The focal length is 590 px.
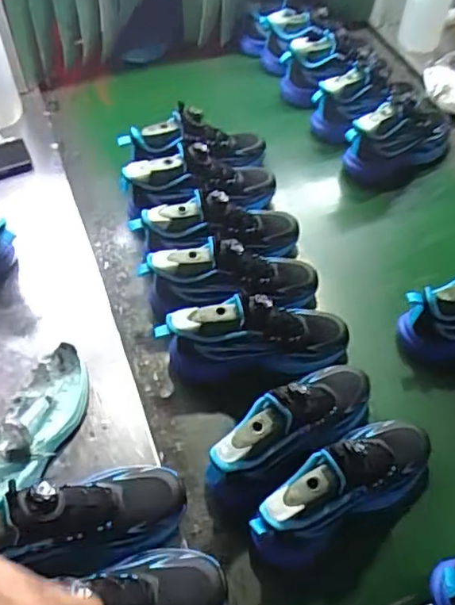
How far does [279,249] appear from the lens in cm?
92.9

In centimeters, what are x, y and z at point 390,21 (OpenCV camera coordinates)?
(37.8, -65.3, 132.5)

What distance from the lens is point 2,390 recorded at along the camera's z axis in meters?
0.796

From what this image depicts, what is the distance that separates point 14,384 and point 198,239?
0.318 meters

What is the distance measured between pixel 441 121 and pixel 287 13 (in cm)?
37.1

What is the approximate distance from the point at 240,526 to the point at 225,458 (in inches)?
4.45

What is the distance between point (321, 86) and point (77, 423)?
0.711m

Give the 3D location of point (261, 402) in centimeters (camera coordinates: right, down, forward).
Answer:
(4.0, 11.6, 68.6)

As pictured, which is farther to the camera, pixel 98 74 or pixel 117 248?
pixel 98 74

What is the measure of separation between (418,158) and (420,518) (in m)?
0.602

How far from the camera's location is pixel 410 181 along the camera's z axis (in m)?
1.028

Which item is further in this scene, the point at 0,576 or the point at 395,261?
the point at 395,261

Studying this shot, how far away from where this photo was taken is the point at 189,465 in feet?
2.444

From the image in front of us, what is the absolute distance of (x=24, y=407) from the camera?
0.743 m

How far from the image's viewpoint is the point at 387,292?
3.008 feet

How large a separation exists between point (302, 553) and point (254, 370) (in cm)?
24.9

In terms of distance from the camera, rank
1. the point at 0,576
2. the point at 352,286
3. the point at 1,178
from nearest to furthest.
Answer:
the point at 0,576 < the point at 352,286 < the point at 1,178

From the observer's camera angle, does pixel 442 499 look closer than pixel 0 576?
No

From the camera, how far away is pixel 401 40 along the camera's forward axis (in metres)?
1.253

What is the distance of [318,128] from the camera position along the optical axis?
107.4cm

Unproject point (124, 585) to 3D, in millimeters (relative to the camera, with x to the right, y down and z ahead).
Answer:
(-98, 271, 581)

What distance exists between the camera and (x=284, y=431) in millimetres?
672

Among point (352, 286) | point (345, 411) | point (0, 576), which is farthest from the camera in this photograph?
point (352, 286)
